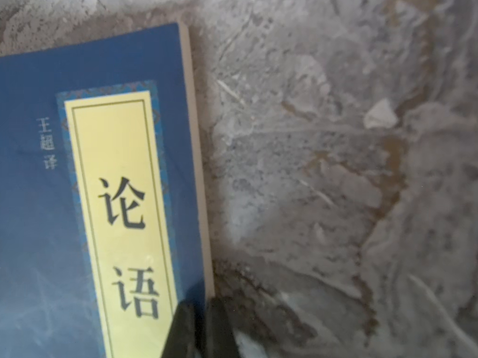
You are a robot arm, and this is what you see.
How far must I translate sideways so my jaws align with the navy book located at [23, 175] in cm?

5.9 cm left.

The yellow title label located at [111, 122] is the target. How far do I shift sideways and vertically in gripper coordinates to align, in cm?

2.7 cm left, 5.2 cm up.

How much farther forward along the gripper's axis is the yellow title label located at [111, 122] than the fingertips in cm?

2.0 cm.

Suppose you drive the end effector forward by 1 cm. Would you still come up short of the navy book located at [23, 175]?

Yes.

